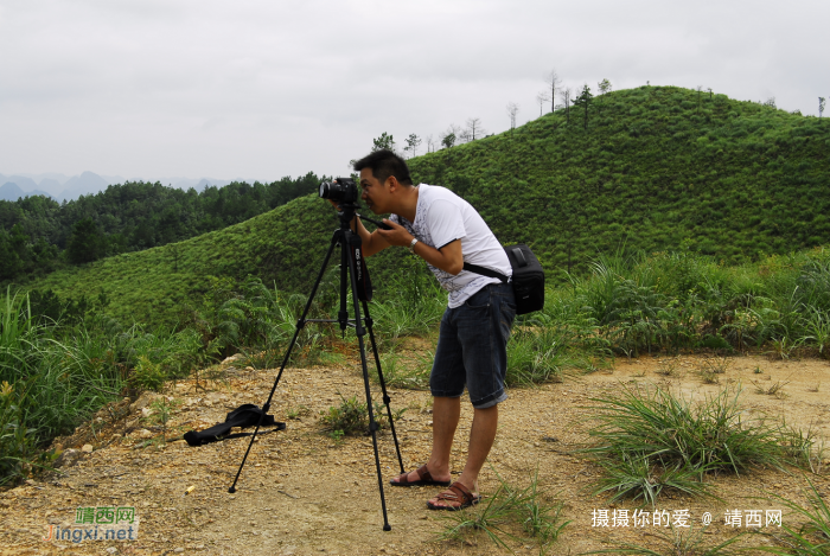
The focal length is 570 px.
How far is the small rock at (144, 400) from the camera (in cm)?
431.6
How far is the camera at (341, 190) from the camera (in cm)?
266.2
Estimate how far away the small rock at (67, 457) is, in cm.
353.7
